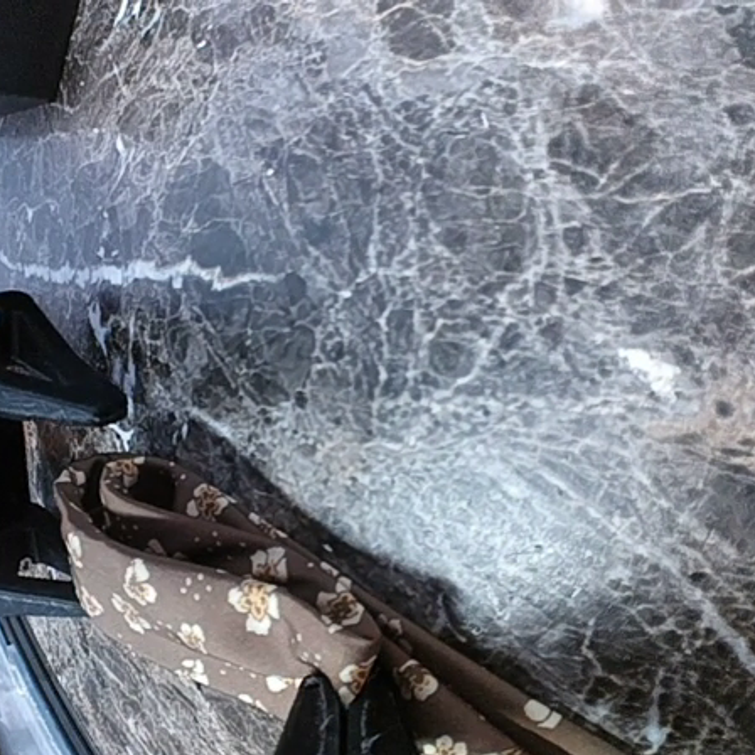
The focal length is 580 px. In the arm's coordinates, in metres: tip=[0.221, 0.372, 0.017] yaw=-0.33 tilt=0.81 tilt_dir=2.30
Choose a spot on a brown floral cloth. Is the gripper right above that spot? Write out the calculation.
Brown floral cloth: at (184, 573)
Spot straight below the gripper: (370, 681)
Offset right in the image ~ -0.025 m
Offset up in the image ~ 0.021 m
Image right, in the arm's axes = (cos(yaw), sin(yaw)) = (cos(-0.33), sin(-0.33)) = (0.946, -0.324)
Image up, in the arm's axes = (-sin(yaw), cos(yaw)) = (0.324, 0.946)
Move = offset right * image right + offset up * image up = -0.025 * (0.946, -0.324) + 0.021 * (0.324, 0.946) = (-0.017, 0.028) m
Goal = tip + move = (0.221, 0.372) + (-0.017, 0.028) = (0.204, 0.400) m
Length of the move = sqrt((-0.017)**2 + 0.028**2) = 0.033 m
Lined up (within 0.02 m)? 0.033 >= 0.02, so no
